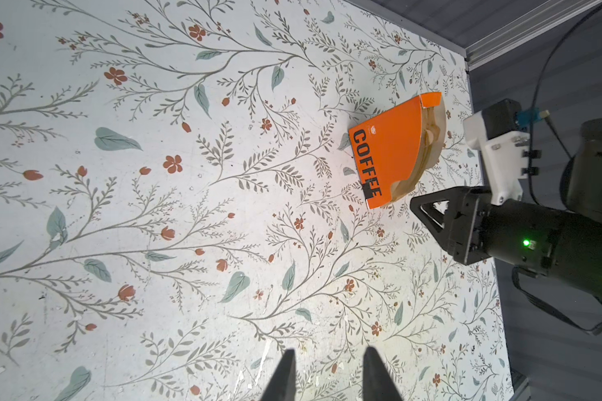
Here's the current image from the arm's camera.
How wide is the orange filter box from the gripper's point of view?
Maybe 12.2 centimetres.

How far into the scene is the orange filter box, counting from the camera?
The orange filter box sits about 34.1 centimetres away.

